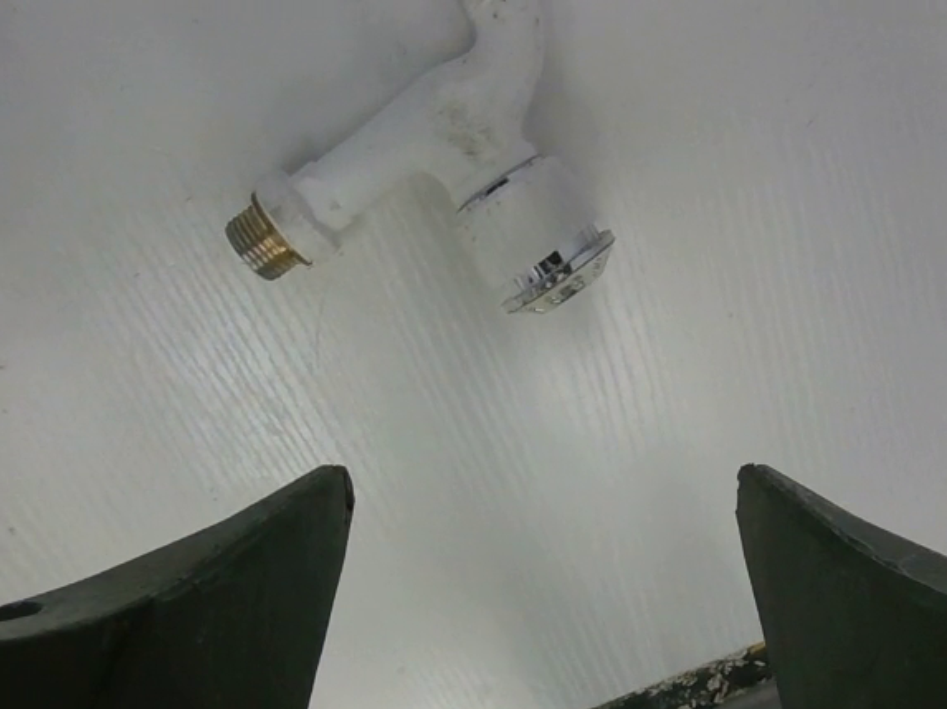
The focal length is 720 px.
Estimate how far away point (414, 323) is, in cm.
23.1
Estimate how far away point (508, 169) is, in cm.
19.2
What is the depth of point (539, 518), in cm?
26.1
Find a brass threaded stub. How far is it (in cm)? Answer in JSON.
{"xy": [256, 240], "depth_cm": 19.4}
